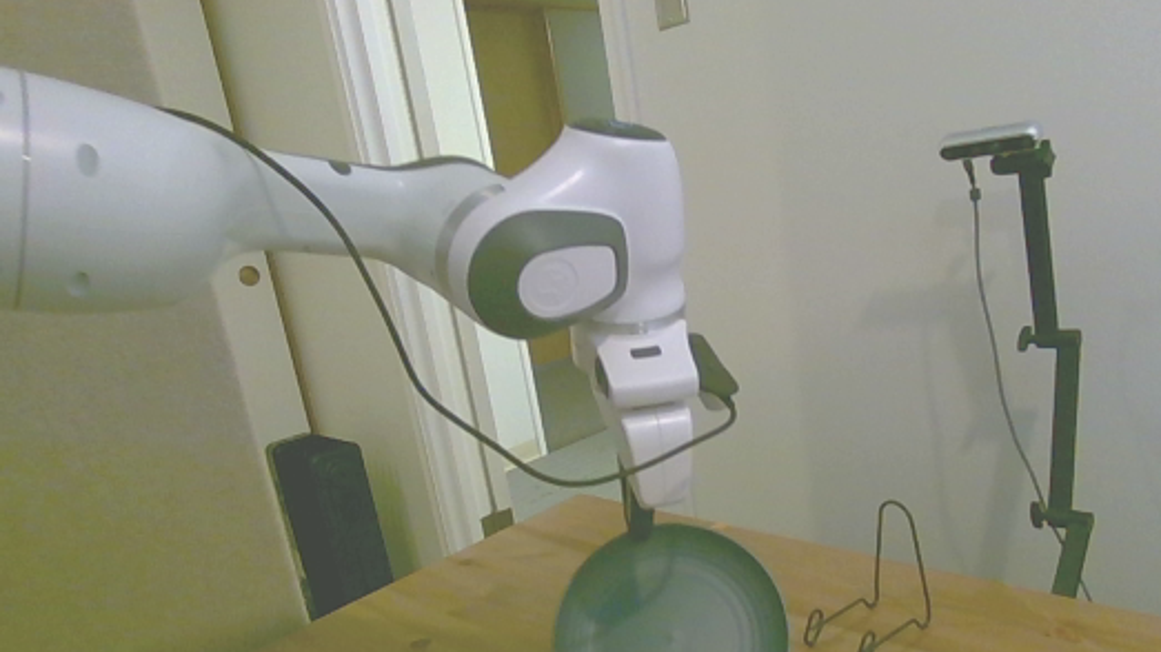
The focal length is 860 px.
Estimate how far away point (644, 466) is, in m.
0.605
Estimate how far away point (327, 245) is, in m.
0.569
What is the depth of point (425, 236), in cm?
57.1
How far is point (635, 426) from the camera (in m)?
0.597
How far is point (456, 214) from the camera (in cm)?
54.9
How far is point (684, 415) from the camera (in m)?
0.606
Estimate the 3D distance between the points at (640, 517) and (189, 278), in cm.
39.7
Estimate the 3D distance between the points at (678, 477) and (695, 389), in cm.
6.6
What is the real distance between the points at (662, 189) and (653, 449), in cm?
17.8
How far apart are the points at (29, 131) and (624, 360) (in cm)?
34.1
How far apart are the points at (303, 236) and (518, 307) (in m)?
0.150
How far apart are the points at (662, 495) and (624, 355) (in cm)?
10.4
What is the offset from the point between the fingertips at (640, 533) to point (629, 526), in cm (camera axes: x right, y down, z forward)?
-0.8, -0.9, -1.9
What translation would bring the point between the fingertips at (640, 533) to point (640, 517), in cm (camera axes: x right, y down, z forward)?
0.2, -1.7, -2.2
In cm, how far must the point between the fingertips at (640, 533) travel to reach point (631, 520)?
2.8
